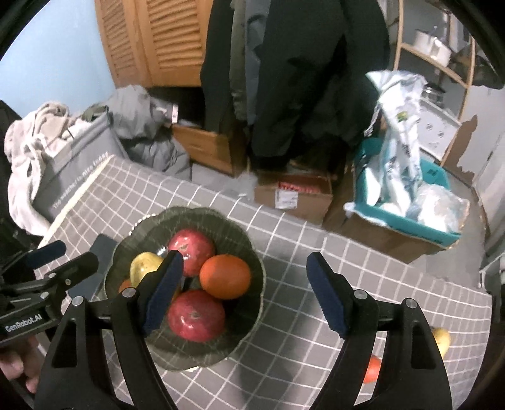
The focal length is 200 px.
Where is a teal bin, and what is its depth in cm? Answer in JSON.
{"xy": [400, 224], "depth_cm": 33.3}
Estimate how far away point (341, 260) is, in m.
0.259
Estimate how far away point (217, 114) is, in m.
0.521
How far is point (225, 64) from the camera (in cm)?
40.2
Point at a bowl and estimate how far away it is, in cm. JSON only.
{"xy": [174, 353], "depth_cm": 20.7}
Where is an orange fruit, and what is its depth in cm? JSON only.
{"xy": [225, 275], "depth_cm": 21.8}
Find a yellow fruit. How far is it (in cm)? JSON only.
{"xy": [146, 262], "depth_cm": 20.3}
